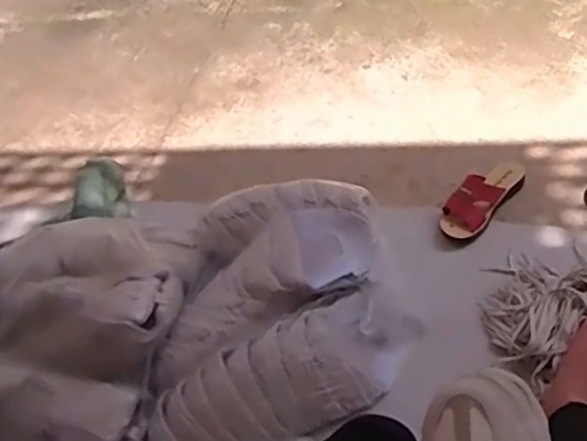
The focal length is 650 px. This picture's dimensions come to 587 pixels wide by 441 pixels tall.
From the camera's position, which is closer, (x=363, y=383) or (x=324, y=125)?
(x=363, y=383)

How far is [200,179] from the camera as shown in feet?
5.05

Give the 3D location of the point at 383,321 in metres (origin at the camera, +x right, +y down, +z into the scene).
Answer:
(0.147, 0.163, 1.053)

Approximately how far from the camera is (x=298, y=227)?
109.6cm

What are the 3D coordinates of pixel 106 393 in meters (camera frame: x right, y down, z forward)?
(-0.260, 0.246, 1.009)

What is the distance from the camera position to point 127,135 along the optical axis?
1.67 metres

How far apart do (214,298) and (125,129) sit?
748mm

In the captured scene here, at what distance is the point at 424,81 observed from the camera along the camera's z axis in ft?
5.16

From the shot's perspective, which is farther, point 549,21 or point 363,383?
point 549,21

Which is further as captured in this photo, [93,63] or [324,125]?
[93,63]

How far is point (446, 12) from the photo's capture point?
177.0 cm

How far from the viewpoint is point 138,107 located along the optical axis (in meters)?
1.74

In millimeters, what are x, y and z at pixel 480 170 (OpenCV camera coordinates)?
(387, -104, 1311)

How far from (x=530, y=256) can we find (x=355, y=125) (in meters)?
0.54

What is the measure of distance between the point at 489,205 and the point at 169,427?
0.67m

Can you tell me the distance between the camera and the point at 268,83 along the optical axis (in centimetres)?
172.9

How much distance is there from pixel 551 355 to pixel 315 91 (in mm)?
922

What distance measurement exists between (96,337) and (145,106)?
0.85m

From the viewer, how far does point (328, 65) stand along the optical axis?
1705 mm

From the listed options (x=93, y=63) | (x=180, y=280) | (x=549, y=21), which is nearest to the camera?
(x=180, y=280)

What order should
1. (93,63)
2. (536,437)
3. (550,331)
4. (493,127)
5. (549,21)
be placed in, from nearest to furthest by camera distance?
1. (536,437)
2. (550,331)
3. (493,127)
4. (549,21)
5. (93,63)

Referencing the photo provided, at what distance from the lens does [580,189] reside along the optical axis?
1.23m

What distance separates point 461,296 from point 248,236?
0.39m
